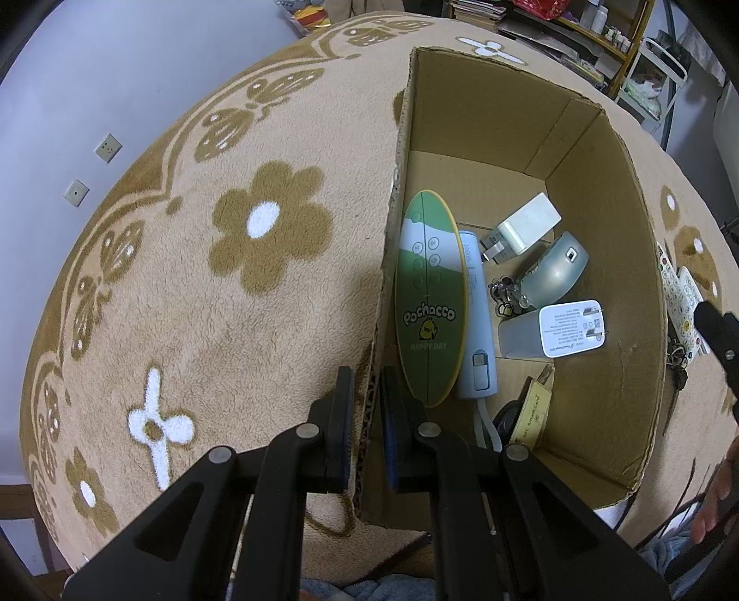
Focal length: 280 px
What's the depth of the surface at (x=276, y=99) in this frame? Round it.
I'd say 27 centimetres.

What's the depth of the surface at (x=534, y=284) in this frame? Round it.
I'd say 16 centimetres.

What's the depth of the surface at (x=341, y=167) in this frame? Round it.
I'd say 23 centimetres.

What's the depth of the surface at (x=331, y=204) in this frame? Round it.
I'd say 22 centimetres.

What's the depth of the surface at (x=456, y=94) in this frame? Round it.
I'd say 15 centimetres.

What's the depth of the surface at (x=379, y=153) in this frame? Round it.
I'd say 23 centimetres.

